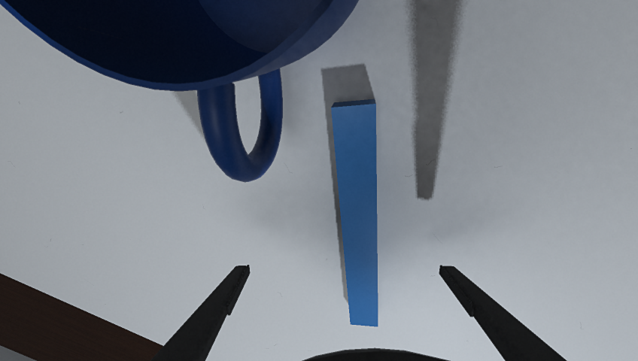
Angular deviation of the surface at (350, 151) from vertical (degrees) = 90
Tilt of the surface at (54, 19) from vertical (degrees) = 0
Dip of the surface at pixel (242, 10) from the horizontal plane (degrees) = 0
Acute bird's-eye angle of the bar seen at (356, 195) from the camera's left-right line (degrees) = 83
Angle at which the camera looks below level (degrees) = 61
